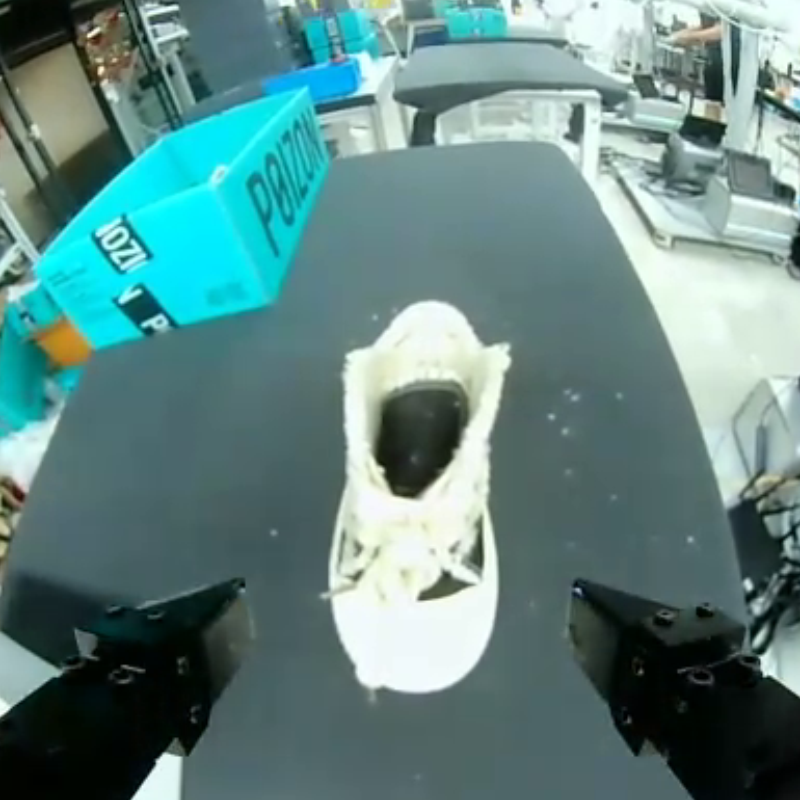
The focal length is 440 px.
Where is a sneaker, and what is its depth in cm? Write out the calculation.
Position in the image: (410, 595)
Edge pixels: (346, 492), (487, 501)
Apparent size = √((487 - 346)² + (501 - 492)²) = 141 px
Real size ≈ 7.0 cm
Distance from the camera = focal length × real size / apparent size = 440 × 7.0 / 141 = 21.8 cm
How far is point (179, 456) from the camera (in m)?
0.355
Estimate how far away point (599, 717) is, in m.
0.202
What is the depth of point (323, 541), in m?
0.293
